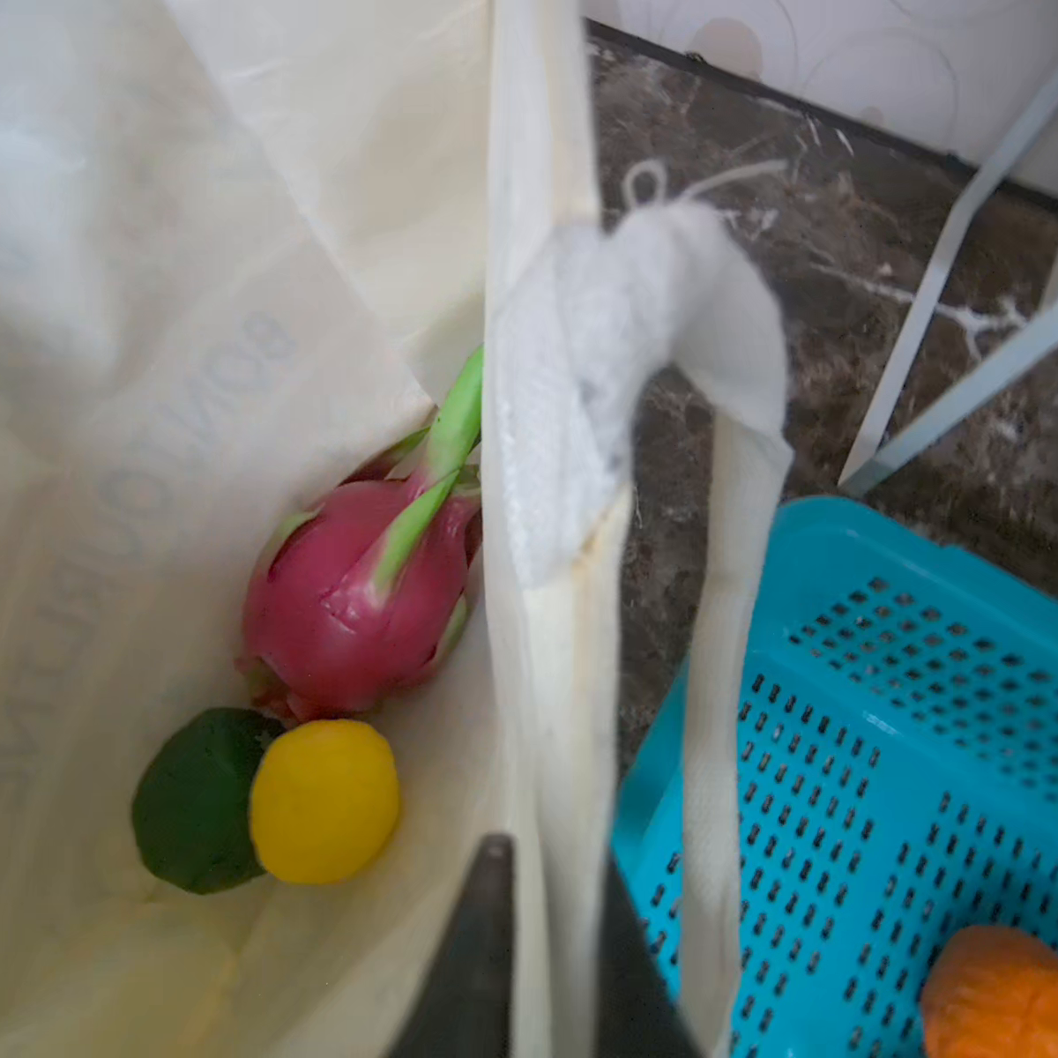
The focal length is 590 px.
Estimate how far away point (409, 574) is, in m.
0.23
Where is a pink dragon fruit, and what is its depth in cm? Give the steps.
Pixel: (359, 578)
Opposite edges: (335, 488), (461, 631)
Size in pixels = sqrt((461 - 335)**2 + (631 - 488)**2) = 191 px
Actual size ~ 7.7 cm
Distance from the camera = focal length * actual size / size in pixels = 590 * 7.7 / 191 = 23.8 cm
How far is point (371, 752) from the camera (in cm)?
22.4
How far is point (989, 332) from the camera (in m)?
0.35
